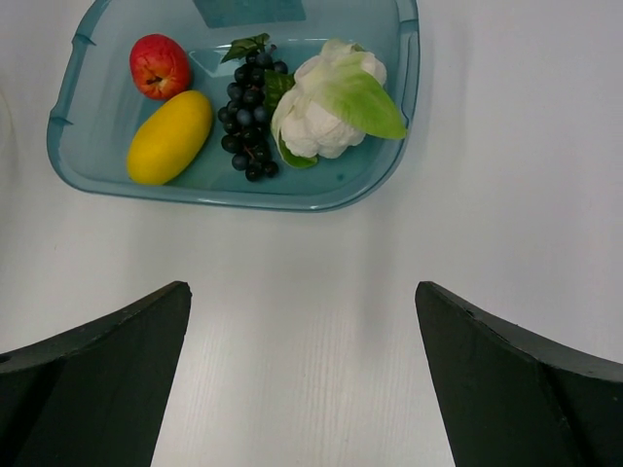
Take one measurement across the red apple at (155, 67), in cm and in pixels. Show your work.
Actual span ~ 6.5 cm
Endpoints: (133, 79), (185, 53)
Span in pixels = sqrt((185 - 133)**2 + (79 - 53)**2) = 58 px
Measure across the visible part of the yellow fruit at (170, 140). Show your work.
Actual span ~ 6.1 cm
Endpoints: (148, 118), (191, 161)
Span in pixels = sqrt((191 - 148)**2 + (161 - 118)**2) = 61 px
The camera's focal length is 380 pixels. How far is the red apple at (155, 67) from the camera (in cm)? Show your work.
Distance from the camera = focal length * actual span / span in pixels = 380 * 6.5 / 58 = 42.6 cm
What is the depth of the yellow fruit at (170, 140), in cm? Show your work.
Distance from the camera = focal length * actual span / span in pixels = 380 * 6.1 / 61 = 38.0 cm
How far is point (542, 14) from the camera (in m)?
0.382
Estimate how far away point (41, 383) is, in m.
0.066
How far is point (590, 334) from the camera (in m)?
0.312
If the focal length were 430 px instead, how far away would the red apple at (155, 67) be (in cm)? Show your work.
Distance from the camera = focal length * actual span / span in pixels = 430 * 6.5 / 58 = 48.2 cm
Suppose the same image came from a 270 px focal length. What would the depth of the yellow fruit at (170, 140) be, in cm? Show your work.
Distance from the camera = focal length * actual span / span in pixels = 270 * 6.1 / 61 = 27.0 cm
